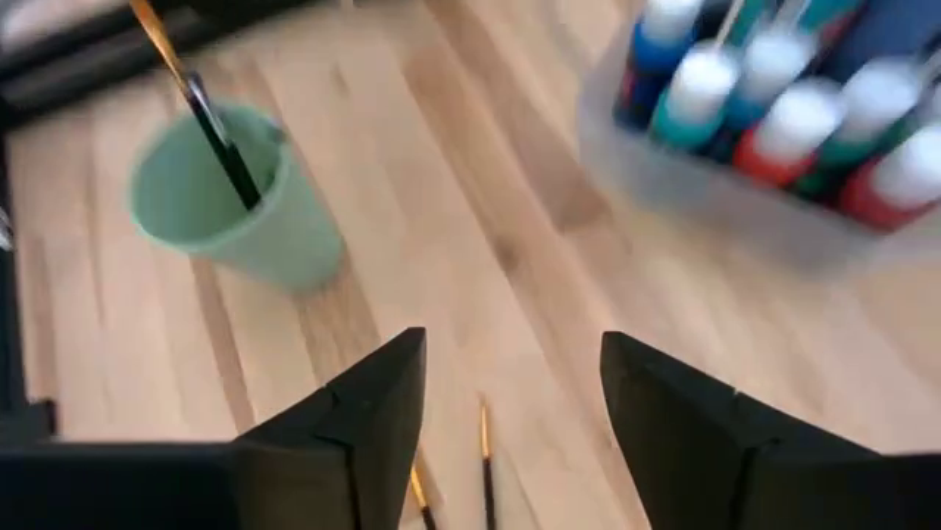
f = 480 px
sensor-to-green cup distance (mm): 250
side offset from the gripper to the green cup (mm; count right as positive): -114
